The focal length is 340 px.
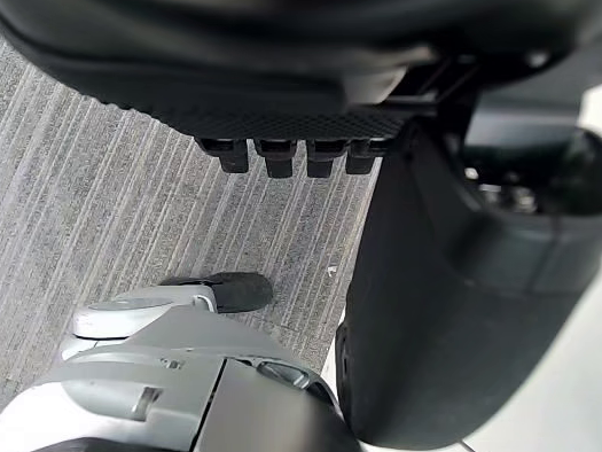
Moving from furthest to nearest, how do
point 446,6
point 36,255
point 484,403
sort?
point 36,255, point 484,403, point 446,6

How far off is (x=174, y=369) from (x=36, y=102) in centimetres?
63.3

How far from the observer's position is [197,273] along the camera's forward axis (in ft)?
1.884

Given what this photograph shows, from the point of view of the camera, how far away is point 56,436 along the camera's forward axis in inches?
3.34

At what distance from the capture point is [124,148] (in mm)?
563

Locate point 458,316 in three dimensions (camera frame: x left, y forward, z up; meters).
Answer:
(-0.025, 0.053, -0.014)

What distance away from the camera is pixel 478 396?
6.4 cm

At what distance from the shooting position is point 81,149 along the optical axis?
55.1 cm

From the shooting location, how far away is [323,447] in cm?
9.6

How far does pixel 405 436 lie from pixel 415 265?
42mm

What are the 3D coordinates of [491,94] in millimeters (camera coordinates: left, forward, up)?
(-27, 49, 19)

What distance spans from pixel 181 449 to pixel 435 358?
0.222 feet

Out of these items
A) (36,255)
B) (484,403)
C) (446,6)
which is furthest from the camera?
(36,255)

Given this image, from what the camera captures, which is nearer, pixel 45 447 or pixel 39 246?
pixel 45 447

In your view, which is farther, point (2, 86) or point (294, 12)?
point (2, 86)

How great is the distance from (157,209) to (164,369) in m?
0.511

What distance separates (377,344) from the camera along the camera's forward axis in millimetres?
69

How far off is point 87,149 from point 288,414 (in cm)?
59.5

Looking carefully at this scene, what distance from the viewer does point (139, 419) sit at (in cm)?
8.8

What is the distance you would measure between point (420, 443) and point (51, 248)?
0.625 m

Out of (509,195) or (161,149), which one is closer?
(509,195)

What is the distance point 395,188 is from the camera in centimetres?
6.2

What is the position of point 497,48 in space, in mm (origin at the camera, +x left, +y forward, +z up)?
(-27, 47, 24)
